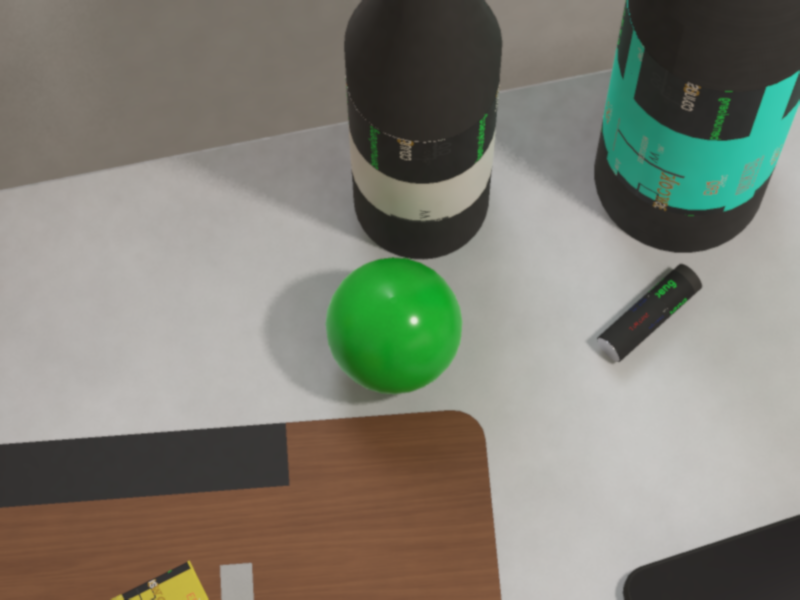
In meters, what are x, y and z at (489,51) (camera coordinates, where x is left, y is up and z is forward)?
(-0.033, 0.092, 0.755)

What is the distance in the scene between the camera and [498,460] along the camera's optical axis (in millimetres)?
850

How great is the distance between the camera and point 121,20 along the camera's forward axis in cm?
118.8

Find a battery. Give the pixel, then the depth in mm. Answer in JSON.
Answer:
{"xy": [649, 312], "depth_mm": 860}

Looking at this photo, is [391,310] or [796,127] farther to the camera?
[796,127]

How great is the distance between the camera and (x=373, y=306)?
81.7 cm

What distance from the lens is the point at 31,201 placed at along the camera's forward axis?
896 millimetres

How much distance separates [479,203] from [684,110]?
0.404 ft

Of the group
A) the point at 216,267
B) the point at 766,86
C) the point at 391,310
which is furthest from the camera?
the point at 216,267

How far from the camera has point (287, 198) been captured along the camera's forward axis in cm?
89.6

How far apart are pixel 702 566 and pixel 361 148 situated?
0.218 m

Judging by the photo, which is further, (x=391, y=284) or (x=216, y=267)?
(x=216, y=267)

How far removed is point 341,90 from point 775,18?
64.5 centimetres

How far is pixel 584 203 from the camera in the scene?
89.4 cm

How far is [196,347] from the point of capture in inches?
34.25

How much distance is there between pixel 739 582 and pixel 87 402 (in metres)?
0.282

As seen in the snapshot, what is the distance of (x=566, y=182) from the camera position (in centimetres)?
89.8

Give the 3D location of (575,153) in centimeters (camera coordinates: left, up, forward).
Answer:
(-7.8, 6.5, 90.4)
